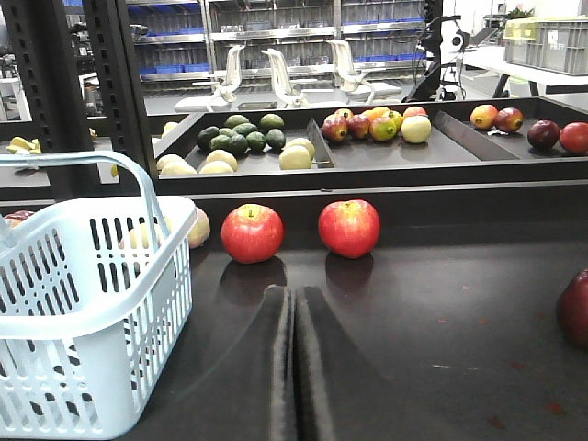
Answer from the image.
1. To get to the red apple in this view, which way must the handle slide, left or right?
right
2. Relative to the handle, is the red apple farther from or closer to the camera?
farther
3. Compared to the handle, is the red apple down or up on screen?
down
